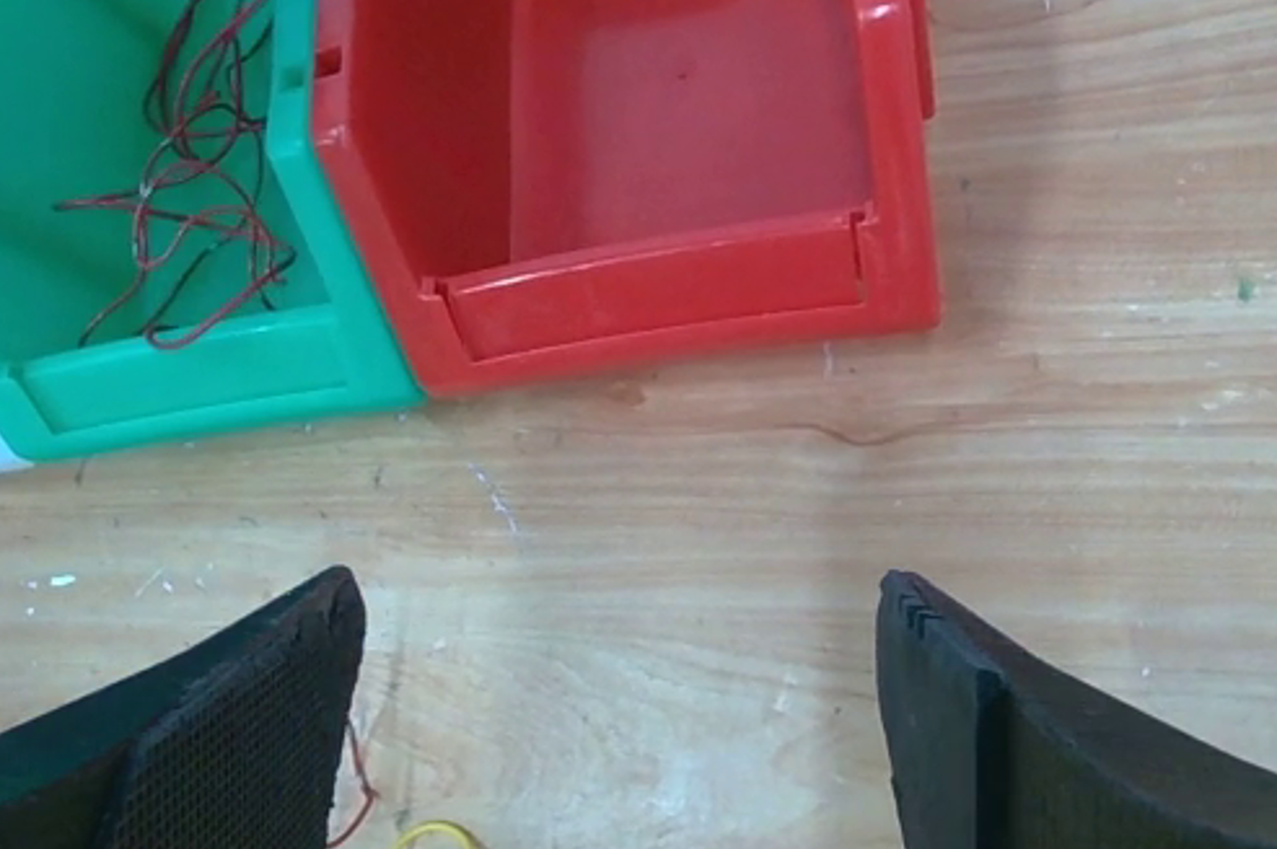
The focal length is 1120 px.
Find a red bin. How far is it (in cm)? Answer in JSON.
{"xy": [625, 81], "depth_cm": 30.1}
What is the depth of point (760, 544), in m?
0.259
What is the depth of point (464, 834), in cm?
26.2
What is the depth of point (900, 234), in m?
0.219
